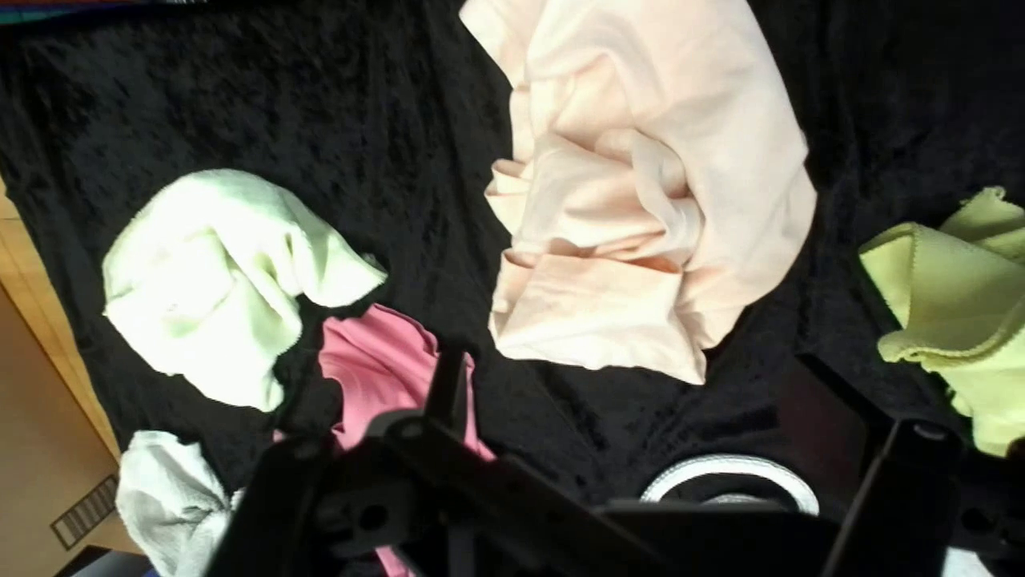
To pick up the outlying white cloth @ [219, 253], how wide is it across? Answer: 15.4 centimetres
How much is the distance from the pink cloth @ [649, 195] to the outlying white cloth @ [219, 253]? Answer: 31.8 centimetres
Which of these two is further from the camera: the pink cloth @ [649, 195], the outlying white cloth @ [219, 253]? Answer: the outlying white cloth
